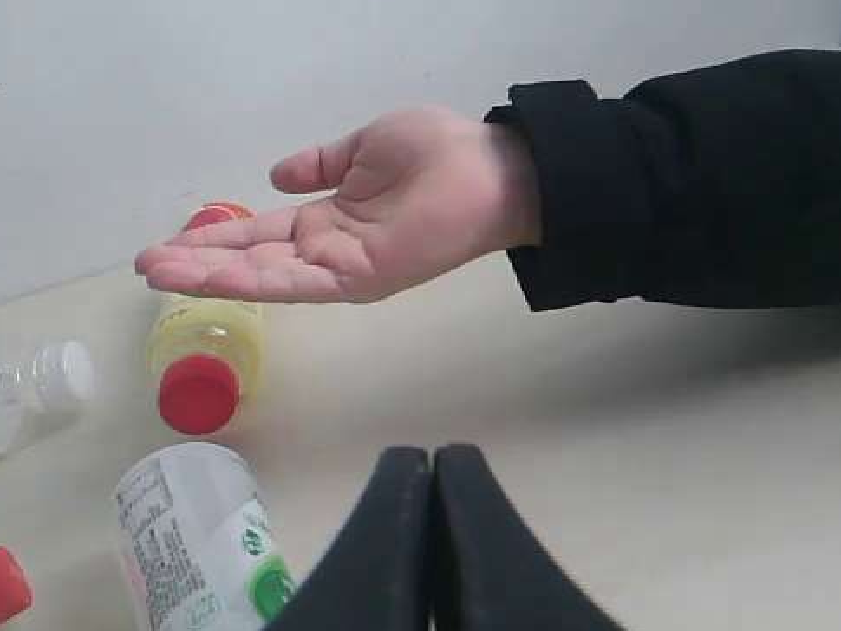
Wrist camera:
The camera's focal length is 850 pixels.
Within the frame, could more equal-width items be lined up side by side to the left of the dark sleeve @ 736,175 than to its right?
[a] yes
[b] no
[a] yes
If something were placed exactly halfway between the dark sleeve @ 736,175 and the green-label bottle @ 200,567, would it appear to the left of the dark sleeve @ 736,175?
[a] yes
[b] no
[a] yes
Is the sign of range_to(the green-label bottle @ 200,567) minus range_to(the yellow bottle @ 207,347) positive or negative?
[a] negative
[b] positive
[a] negative
